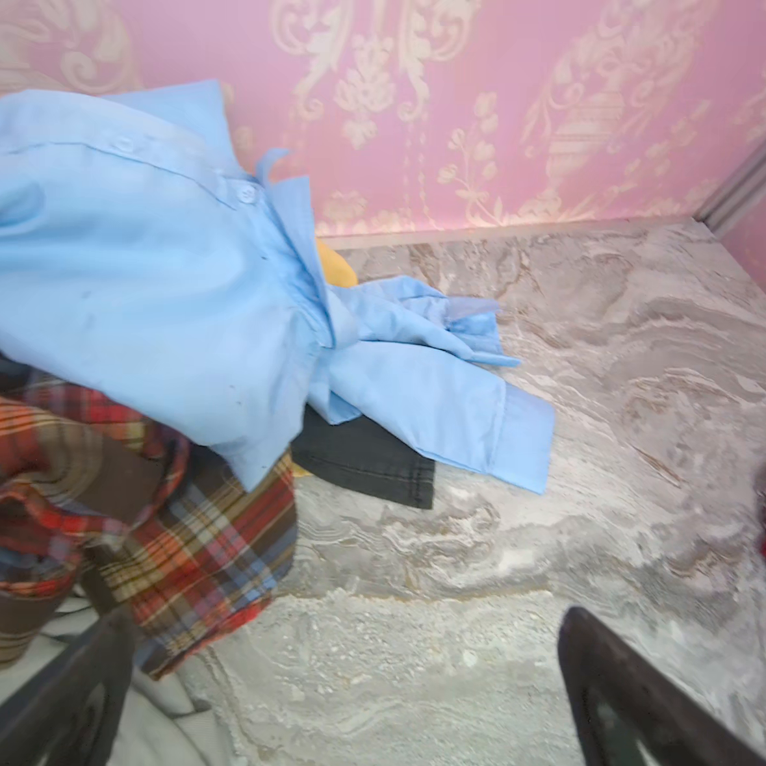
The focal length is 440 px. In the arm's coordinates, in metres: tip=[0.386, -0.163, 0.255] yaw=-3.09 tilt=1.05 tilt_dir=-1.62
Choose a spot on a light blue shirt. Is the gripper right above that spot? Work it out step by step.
Light blue shirt: pixel (75, 217)
Spot straight below the gripper: (282, 672)
Offset right in the image ~ -0.122 m
Offset up in the image ~ 0.172 m
Image right, in the arm's axes = (cos(yaw), sin(yaw)) = (cos(-3.09), sin(-3.09)) = (-0.999, -0.052)
Image up, in the arm's axes = (-sin(yaw), cos(yaw)) = (0.052, -0.999)
Move = offset right * image right + offset up * image up = -0.122 * (-0.999, -0.052) + 0.172 * (0.052, -0.999) = (0.131, -0.165) m
New position = tip + move = (0.386, -0.163) + (0.131, -0.165) = (0.517, -0.328) m
Length of the move = sqrt(0.131**2 + (-0.165)**2) = 0.211 m
Lined up (within 0.02 m)? 0.211 >= 0.02, so no
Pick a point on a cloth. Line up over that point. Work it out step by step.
Cloth: pixel (41, 491)
Spot straight below the gripper: (282, 672)
Offset right in the image ~ -0.114 m
Offset up in the image ~ 0.058 m
Image right, in the arm's axes = (cos(yaw), sin(yaw)) = (cos(-3.09), sin(-3.09)) = (-0.999, -0.052)
Image up, in the arm's axes = (-sin(yaw), cos(yaw)) = (0.052, -0.999)
Move = offset right * image right + offset up * image up = -0.114 * (-0.999, -0.052) + 0.058 * (0.052, -0.999) = (0.117, -0.052) m
New position = tip + move = (0.386, -0.163) + (0.117, -0.052) = (0.503, -0.215) m
Length of the move = sqrt(0.117**2 + (-0.052)**2) = 0.128 m
Lined up before moving (within 0.02 m)? 0.128 >= 0.02, so no
